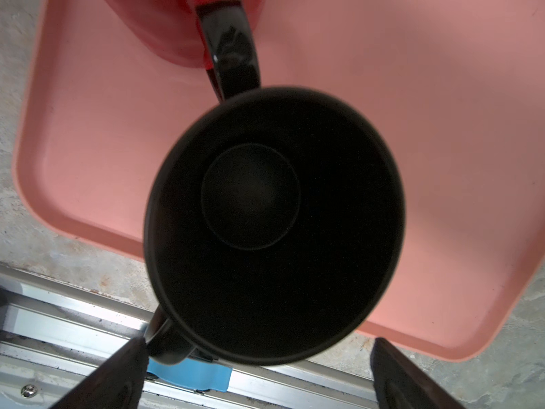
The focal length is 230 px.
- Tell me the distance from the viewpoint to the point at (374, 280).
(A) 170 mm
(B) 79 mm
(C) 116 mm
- (B)
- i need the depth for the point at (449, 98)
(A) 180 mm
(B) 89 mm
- (A)
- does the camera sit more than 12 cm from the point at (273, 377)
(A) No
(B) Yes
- (B)
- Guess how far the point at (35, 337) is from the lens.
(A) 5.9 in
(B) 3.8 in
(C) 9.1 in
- (A)
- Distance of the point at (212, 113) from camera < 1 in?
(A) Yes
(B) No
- (B)
